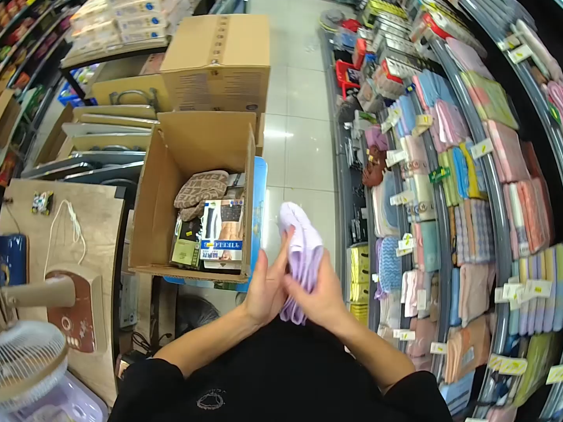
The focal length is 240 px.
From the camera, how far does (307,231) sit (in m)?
0.37

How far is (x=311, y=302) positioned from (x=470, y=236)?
56.9cm

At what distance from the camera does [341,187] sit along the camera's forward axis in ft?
5.04

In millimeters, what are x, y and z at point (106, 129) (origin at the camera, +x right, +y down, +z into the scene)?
(-915, -425, 965)

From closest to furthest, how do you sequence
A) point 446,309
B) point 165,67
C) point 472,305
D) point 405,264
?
point 472,305 < point 446,309 < point 165,67 < point 405,264

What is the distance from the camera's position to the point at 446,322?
0.57 m

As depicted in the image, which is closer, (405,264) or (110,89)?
(405,264)

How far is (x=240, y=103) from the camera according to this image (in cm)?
92.5

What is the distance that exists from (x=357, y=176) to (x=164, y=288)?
1.37 meters

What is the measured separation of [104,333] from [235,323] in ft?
1.72

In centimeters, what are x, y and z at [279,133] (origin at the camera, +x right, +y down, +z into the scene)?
(-1.5, -56.4, 170.2)

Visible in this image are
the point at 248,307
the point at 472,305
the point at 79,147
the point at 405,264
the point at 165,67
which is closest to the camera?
the point at 248,307

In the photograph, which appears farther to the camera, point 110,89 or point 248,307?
point 110,89

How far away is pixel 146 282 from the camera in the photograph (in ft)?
2.85

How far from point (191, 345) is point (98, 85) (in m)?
1.50

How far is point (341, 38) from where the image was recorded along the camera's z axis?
166.8 centimetres

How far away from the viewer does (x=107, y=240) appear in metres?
0.59

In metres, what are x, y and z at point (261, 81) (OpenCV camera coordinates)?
(-0.072, -0.481, 0.802)

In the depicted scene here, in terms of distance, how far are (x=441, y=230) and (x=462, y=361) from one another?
45.8 centimetres

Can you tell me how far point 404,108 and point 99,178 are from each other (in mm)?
1406

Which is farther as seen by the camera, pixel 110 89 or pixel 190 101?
pixel 110 89

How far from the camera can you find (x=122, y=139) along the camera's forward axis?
958mm

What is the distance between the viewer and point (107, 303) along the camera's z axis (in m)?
0.54
